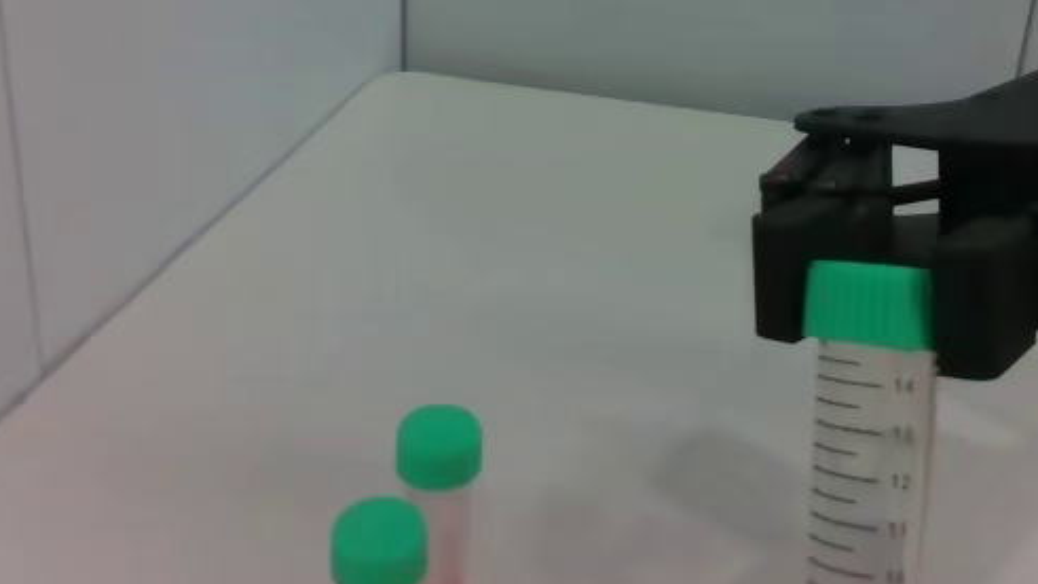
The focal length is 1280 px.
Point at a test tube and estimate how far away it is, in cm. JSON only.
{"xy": [379, 538], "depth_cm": 27.5}
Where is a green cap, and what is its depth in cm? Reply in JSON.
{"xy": [440, 443], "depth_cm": 30.6}
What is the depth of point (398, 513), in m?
0.28
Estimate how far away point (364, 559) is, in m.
0.27
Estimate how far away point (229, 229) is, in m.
0.62
